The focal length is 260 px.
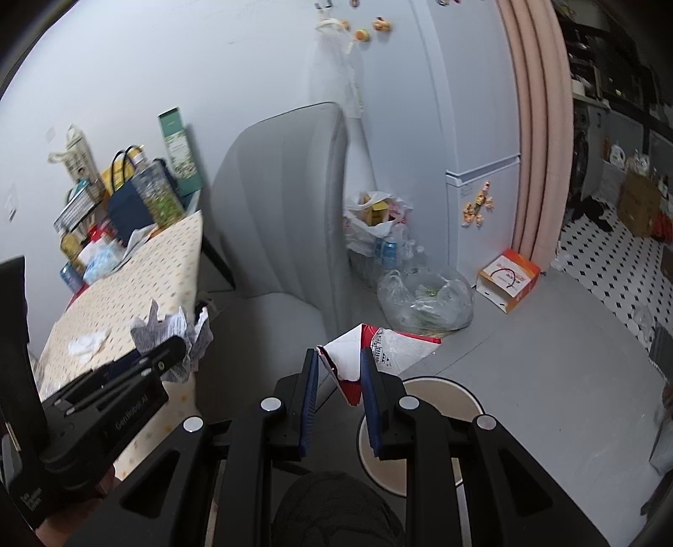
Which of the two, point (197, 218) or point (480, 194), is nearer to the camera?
point (197, 218)

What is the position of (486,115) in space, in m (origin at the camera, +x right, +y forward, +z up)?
(0.495, 0.598, 0.567)

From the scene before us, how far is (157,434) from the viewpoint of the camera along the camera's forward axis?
157 mm

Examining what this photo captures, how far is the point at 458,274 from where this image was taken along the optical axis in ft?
2.635

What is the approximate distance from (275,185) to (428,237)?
705 mm

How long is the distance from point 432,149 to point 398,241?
1.268 feet

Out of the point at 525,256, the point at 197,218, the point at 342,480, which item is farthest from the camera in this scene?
the point at 525,256

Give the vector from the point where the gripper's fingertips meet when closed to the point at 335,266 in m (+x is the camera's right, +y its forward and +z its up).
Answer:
(-0.003, 0.264, 0.070)

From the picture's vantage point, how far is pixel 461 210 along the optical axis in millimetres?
774

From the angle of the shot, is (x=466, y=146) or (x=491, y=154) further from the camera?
(x=491, y=154)

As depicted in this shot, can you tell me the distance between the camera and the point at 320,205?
35.2 centimetres

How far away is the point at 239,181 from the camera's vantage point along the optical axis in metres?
0.587

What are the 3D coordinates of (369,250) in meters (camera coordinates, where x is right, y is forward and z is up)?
(0.136, 1.055, 0.157)

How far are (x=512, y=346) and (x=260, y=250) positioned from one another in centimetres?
96.9

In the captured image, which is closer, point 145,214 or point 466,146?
point 145,214

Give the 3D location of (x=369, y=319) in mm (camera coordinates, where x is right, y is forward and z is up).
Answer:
(147, 1127, -138)

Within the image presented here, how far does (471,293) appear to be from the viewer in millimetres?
787

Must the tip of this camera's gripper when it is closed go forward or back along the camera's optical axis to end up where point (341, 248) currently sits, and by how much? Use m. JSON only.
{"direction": "forward", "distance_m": 0.256}

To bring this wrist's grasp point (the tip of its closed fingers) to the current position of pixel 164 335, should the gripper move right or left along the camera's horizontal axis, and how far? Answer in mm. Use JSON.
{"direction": "left", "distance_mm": 137}

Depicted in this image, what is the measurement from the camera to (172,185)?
23.92 inches

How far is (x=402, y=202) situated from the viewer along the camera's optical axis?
3.445 ft

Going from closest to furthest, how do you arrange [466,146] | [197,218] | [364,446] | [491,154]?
[364,446], [197,218], [466,146], [491,154]

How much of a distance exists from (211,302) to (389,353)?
111.6cm

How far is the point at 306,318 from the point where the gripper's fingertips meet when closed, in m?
0.511

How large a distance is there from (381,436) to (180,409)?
19.6 centimetres

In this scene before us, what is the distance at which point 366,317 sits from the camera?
114.0cm

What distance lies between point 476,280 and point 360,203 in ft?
2.110
